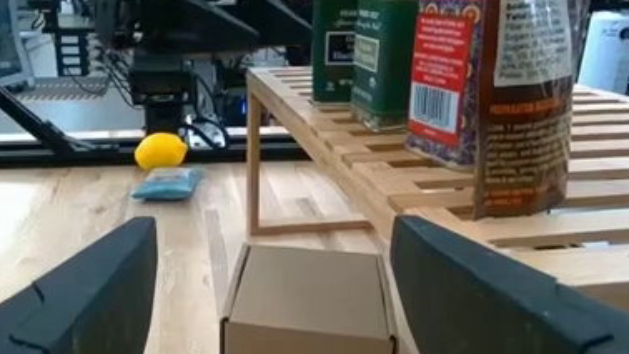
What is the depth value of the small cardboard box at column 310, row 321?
Approximately 0.33 m.
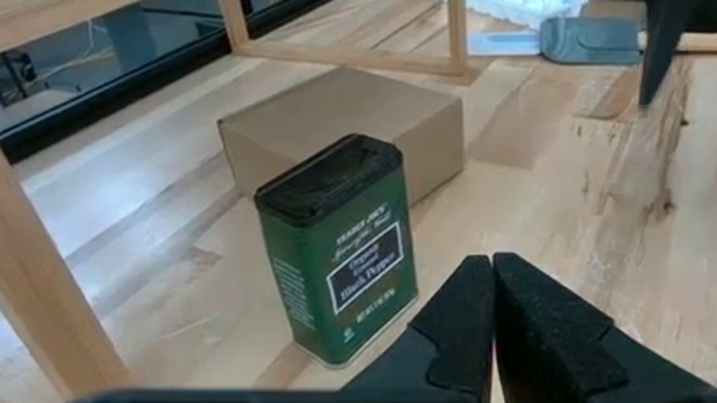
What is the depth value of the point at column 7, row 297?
Approximately 0.19 m.
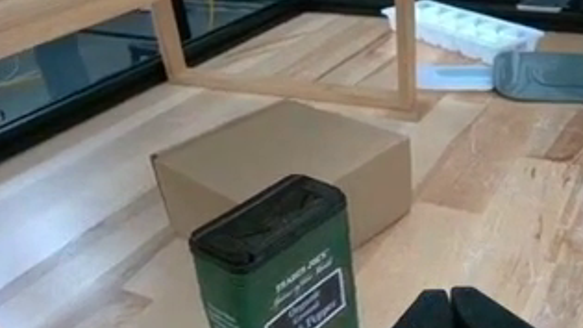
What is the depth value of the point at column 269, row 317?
Approximately 0.23 m.
